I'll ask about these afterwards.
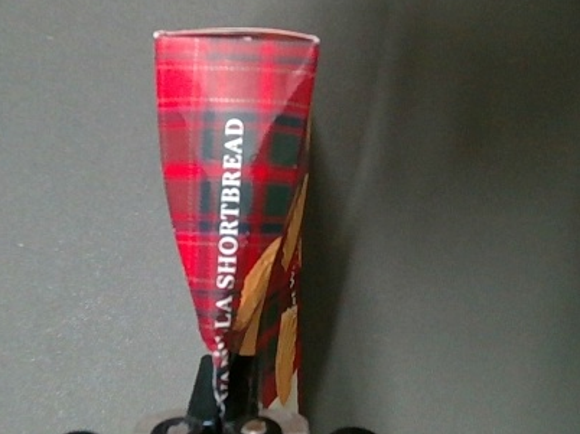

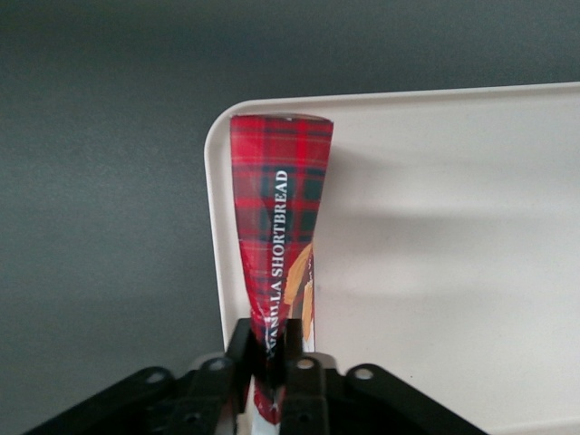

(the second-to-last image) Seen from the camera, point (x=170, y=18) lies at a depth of 23cm.
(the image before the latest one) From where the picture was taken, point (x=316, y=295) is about 24cm away.
